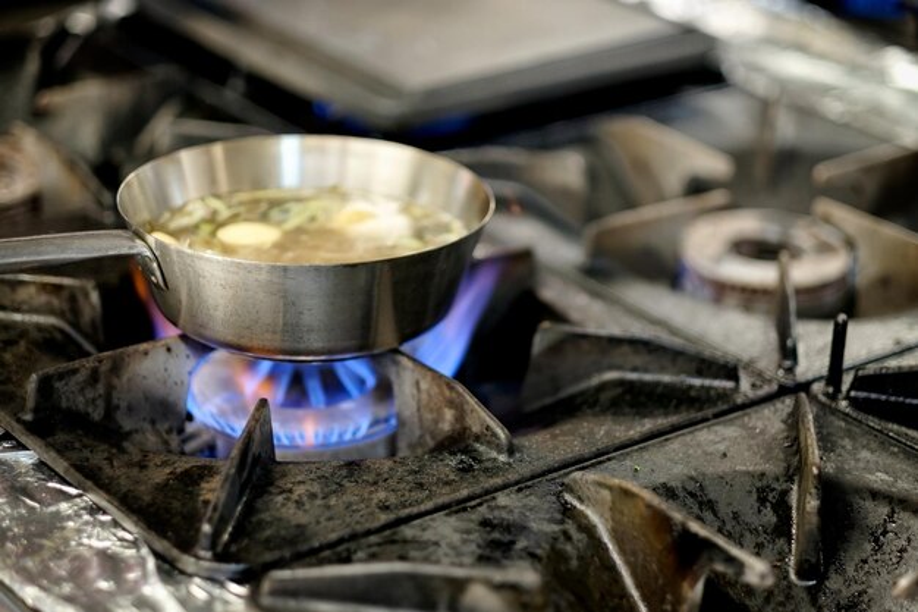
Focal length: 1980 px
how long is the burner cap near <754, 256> roughly 10.4cm
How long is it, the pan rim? roughly 18.3cm
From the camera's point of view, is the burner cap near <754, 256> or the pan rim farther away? the burner cap
